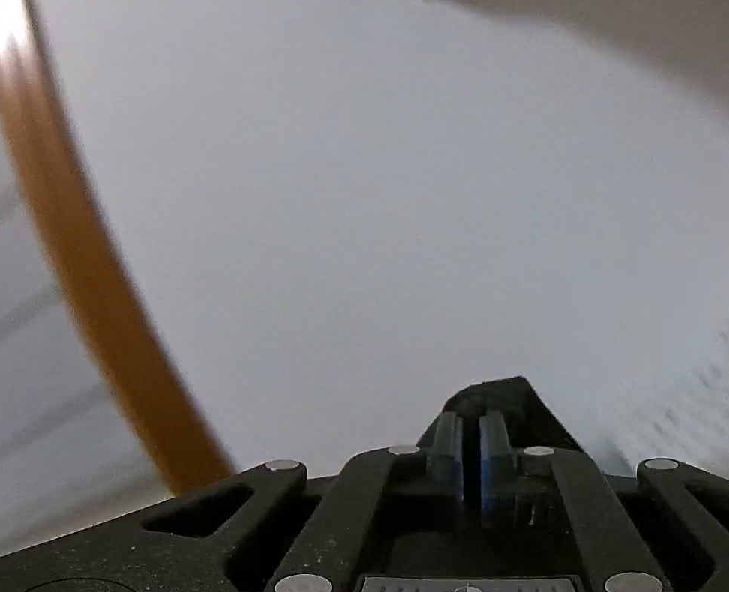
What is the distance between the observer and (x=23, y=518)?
1.873 ft

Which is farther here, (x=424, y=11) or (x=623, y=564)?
(x=424, y=11)

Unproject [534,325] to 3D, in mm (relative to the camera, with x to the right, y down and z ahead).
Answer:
(122, 21, 389)

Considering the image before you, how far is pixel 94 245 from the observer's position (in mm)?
433

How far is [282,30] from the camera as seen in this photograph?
378 millimetres

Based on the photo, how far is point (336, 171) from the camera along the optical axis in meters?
0.388

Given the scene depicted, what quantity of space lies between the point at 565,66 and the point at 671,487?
1.215ft

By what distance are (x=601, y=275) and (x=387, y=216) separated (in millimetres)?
164

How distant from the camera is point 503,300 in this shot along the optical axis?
15.32 inches

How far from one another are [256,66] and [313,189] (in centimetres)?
10.5

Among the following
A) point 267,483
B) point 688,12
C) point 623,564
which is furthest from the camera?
point 688,12

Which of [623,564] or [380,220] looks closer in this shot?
[623,564]

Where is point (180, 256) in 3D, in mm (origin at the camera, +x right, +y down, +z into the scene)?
(-144, -30, 416)

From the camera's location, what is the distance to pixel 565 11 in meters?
0.362

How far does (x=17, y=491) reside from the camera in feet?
1.853

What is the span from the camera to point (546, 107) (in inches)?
14.60

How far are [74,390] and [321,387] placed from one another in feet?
0.973

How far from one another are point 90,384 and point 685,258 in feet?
1.861

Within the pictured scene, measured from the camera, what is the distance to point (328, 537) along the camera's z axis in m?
0.069

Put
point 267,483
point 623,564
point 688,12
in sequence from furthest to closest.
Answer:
point 688,12, point 267,483, point 623,564

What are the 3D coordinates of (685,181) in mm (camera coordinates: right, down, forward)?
(249, -93, 378)

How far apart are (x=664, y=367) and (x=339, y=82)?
331 millimetres
